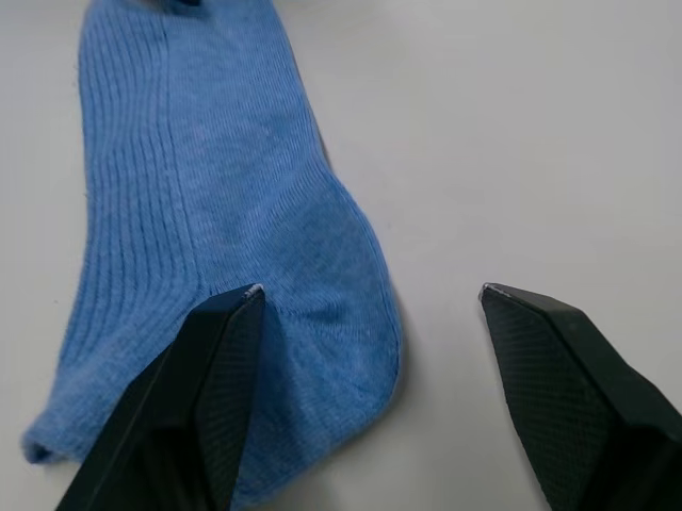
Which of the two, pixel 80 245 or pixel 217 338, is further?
pixel 80 245

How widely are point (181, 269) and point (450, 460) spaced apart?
0.078m

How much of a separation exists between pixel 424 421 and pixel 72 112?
0.152 metres

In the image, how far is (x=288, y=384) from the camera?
3.61 inches

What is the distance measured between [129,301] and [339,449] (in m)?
0.061

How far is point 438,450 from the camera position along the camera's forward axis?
0.292ft

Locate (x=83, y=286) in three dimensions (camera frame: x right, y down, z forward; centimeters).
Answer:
(-6.4, 0.8, 10.3)

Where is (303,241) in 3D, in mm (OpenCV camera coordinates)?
(-10, -4, 110)

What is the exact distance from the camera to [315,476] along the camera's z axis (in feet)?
0.275

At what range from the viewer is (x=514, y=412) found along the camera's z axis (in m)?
0.089

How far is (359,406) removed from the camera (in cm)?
8.9

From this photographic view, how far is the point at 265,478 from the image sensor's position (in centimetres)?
8.5

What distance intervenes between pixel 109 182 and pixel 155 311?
4.7 centimetres

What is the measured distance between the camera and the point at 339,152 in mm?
131

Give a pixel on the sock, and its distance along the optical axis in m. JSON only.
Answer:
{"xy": [192, 213], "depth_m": 0.115}

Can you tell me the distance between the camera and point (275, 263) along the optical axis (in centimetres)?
10.8

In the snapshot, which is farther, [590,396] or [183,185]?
[183,185]
